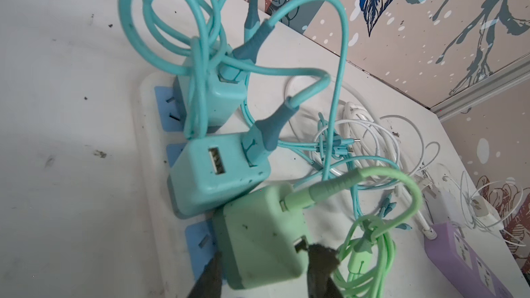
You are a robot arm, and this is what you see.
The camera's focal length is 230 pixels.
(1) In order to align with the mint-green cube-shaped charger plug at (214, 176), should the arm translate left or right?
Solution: Left.
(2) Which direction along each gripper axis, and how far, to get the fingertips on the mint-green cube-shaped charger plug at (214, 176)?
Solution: Left: 0.9 inches, up: 1.0 inches, forward: 1.0 inches.
